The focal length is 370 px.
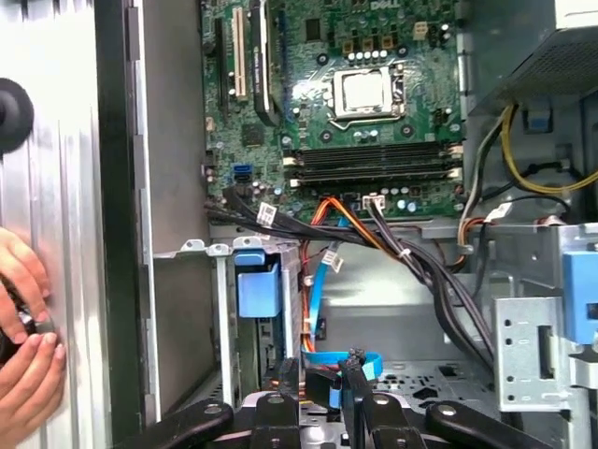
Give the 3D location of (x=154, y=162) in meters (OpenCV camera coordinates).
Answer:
(-0.105, -0.048, 0.268)

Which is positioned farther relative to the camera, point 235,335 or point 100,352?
point 100,352

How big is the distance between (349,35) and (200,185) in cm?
20.3

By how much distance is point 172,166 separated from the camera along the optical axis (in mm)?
297

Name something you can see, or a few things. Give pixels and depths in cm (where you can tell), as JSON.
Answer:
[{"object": "blue cable", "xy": [328, 362]}, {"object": "motherboard", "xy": [345, 103], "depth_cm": 34.8}, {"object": "disk", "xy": [258, 290], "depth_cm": 21.9}]

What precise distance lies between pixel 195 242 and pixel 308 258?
107mm

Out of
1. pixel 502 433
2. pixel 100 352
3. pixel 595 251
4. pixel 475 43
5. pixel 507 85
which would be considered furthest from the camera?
pixel 100 352

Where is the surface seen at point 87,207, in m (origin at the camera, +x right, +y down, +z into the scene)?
(-0.234, -0.024, 0.406)

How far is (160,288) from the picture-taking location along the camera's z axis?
10.64 inches

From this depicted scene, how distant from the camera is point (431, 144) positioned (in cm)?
33.7

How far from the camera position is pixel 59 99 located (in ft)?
1.344

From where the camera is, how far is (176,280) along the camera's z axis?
29.7 centimetres

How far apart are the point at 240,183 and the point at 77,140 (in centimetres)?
20.2

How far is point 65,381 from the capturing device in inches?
16.07

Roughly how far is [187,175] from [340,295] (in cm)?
18.5

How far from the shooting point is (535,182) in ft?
1.109

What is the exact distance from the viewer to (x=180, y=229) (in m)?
0.306

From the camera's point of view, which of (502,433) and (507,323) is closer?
(502,433)
